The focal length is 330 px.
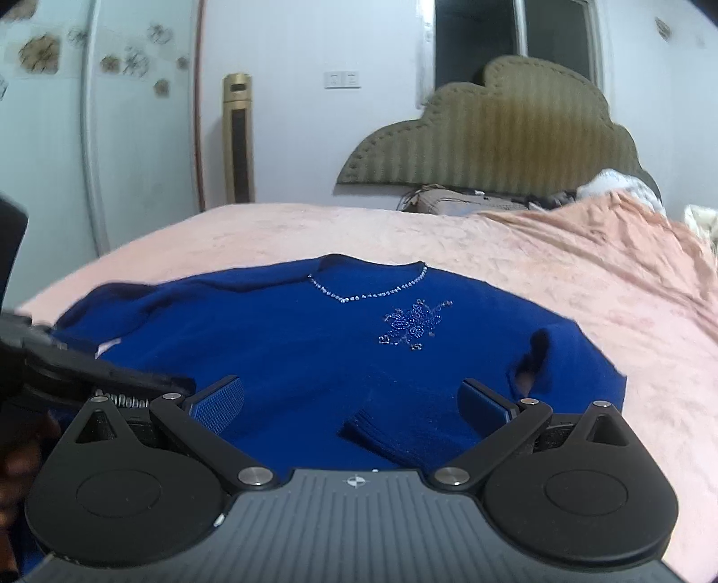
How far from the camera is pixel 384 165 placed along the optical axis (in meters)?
1.562

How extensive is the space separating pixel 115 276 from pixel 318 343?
416 mm

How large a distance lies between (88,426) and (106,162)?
1.262 metres

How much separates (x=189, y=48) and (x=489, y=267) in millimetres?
1814

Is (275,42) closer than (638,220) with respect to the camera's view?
No

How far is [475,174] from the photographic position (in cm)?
156.6

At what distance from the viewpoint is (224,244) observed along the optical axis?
0.588m

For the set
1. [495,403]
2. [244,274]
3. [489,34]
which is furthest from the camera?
[489,34]

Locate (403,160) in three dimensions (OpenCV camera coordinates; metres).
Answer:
(0.235, -0.696, 1.550)

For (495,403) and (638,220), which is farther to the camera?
(638,220)

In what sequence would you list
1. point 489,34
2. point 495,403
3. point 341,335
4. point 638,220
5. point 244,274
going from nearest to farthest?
point 495,403, point 341,335, point 244,274, point 638,220, point 489,34

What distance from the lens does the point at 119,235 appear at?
1.008 meters

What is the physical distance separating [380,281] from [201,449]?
0.349m

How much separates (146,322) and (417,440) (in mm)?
310

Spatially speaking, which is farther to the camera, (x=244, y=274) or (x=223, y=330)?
(x=244, y=274)

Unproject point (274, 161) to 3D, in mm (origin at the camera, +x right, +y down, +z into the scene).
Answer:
(-419, -724, 1600)

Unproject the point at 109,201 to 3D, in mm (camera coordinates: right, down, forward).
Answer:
(-886, -361, 931)

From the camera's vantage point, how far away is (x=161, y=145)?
47.15 inches

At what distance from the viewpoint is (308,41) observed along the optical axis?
132.3 cm

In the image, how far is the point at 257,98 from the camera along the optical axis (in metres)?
1.453

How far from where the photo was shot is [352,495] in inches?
2.03

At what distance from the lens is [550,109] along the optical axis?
1.366 m

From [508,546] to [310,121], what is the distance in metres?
1.766
